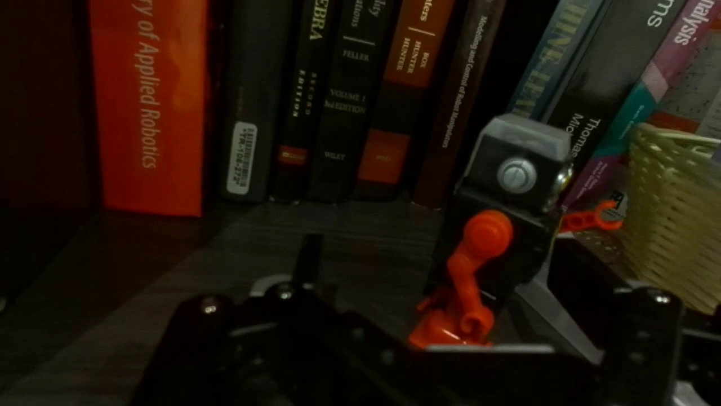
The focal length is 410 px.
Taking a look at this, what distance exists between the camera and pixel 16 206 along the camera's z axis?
15.3 centimetres

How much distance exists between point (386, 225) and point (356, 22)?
123 millimetres

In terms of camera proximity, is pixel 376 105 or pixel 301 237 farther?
pixel 376 105

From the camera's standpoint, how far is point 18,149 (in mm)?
151

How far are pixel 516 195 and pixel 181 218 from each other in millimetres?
176

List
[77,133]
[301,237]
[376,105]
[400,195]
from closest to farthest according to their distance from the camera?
[77,133] < [301,237] < [376,105] < [400,195]

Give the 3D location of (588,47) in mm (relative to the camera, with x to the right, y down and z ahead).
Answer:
(129, -88, 234)

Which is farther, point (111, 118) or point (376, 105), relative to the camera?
point (376, 105)

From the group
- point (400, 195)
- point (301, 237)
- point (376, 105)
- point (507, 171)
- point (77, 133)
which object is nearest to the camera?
point (507, 171)

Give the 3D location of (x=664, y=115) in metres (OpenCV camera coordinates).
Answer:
(0.219, -0.063, 0.299)

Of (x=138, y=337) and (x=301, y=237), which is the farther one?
(x=301, y=237)

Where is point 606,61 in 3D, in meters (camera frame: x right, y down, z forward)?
(0.140, -0.081, 0.235)

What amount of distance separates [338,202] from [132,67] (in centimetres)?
14.2

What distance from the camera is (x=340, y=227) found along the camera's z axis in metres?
0.255

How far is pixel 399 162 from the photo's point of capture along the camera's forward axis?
283 millimetres

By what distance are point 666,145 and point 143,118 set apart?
9.27 inches

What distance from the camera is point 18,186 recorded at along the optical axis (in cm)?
15.4

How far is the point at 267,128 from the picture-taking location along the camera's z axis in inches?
9.47

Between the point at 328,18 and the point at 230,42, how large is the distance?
5.3cm

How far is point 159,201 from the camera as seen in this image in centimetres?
22.3

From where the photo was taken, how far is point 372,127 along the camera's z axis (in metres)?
0.267

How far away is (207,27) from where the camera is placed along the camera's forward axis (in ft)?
0.636

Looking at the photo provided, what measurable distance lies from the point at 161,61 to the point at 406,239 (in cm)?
16.4
